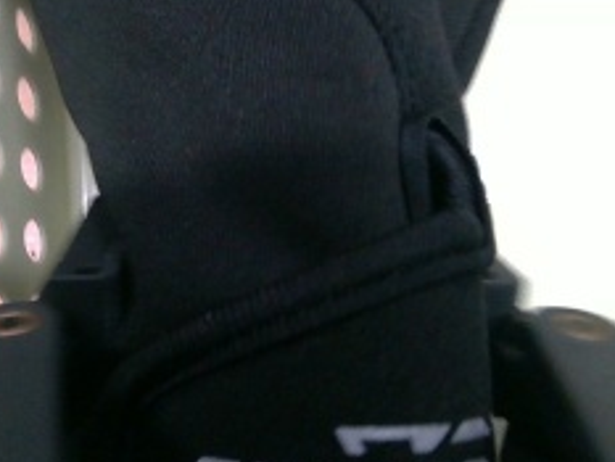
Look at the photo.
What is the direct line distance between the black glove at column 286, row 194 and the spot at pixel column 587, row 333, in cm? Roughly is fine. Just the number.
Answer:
4
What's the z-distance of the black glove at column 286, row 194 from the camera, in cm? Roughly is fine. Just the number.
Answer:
7
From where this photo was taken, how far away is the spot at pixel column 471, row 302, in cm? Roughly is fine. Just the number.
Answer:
7
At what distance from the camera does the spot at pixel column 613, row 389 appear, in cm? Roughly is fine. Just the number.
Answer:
7
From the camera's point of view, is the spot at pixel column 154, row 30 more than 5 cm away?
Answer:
Yes
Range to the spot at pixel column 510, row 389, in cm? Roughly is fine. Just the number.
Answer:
8
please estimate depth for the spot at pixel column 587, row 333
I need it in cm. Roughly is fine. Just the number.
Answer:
7
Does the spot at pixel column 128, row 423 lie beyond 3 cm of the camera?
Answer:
Yes
